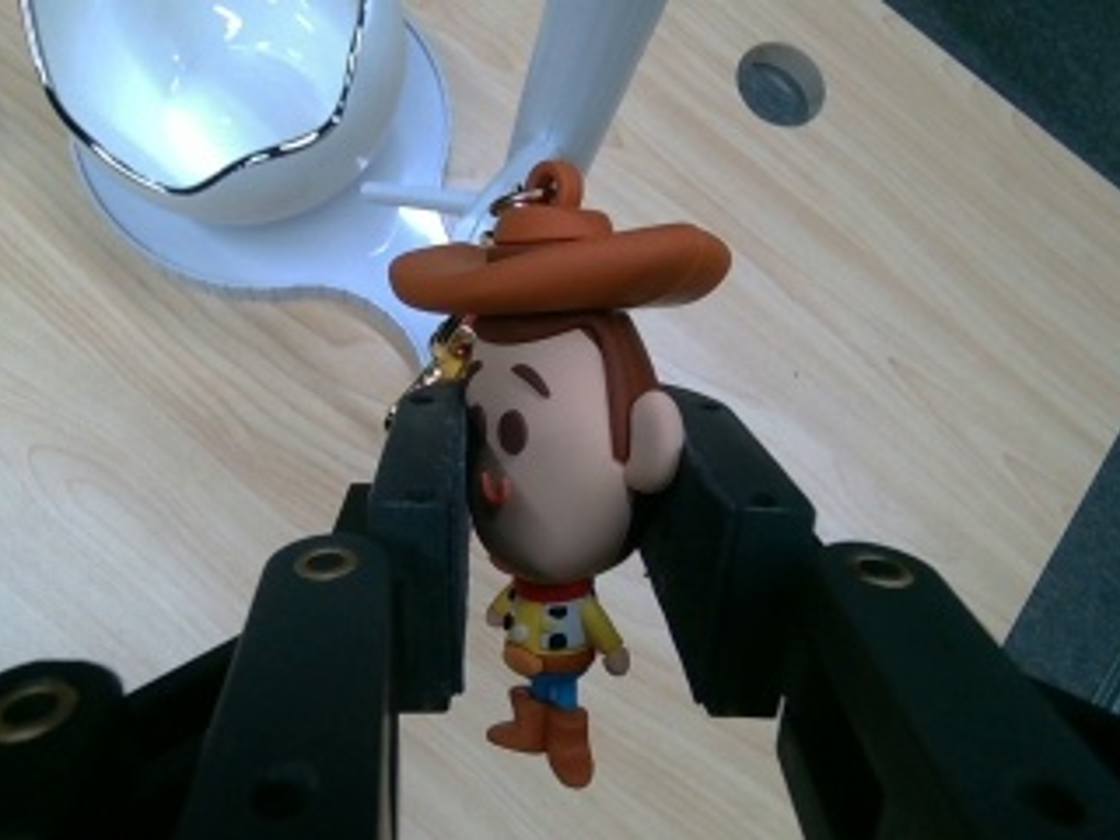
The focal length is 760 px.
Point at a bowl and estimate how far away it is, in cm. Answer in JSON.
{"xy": [225, 96], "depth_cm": 32.3}
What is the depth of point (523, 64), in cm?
38.3
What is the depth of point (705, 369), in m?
0.366
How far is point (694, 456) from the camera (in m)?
0.086
